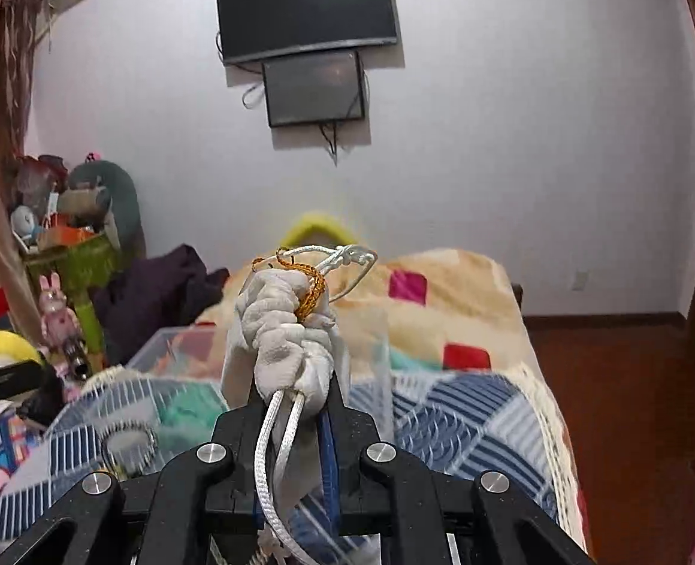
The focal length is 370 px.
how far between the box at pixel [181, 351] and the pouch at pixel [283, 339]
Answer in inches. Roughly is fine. approximately 14 in
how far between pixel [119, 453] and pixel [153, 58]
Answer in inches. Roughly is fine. approximately 72 in
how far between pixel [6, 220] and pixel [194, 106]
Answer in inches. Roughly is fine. approximately 45 in
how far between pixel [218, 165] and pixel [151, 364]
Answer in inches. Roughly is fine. approximately 56 in
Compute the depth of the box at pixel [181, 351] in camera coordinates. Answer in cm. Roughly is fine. approximately 39 cm
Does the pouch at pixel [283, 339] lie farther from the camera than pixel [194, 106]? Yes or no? no
